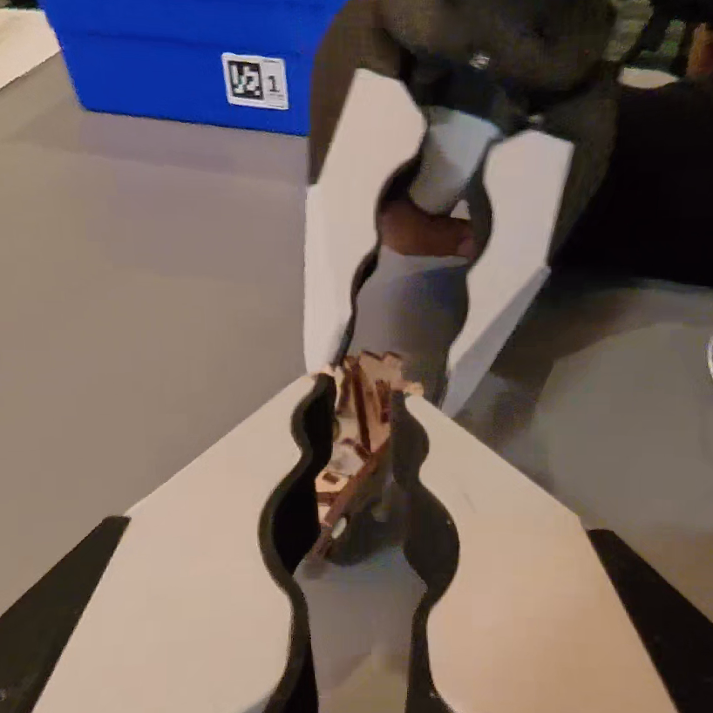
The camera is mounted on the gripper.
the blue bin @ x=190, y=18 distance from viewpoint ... 0.457 meters
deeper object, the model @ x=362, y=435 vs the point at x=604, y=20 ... The point at x=604, y=20
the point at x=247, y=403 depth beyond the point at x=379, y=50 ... 0.047 meters
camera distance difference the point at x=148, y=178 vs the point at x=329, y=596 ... 0.234 meters
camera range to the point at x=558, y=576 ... 0.083 meters
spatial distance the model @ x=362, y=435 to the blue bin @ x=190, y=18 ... 0.367 meters
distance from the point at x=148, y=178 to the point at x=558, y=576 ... 0.406 meters
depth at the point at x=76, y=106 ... 0.531 meters
